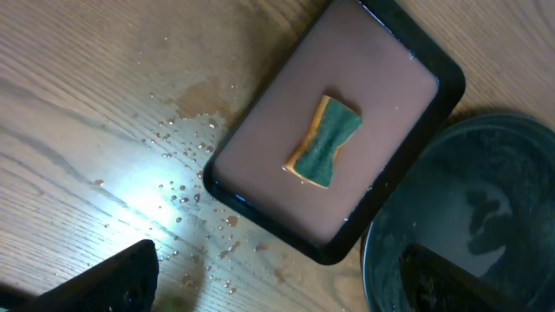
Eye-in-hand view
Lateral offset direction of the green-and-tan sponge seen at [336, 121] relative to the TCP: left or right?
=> Right.
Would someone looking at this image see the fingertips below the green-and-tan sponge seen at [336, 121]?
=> Yes.
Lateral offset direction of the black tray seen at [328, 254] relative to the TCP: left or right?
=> Right.
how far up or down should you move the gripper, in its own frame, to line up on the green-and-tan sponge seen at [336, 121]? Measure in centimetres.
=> Down 3 centimetres.
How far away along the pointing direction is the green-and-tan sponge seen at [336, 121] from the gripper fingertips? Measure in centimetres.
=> 22 centimetres.
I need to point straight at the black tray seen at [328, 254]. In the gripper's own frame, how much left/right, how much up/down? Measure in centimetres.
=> Right 6 centimetres / down 19 centimetres.
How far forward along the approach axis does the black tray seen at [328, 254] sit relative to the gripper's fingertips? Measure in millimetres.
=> 192 millimetres.
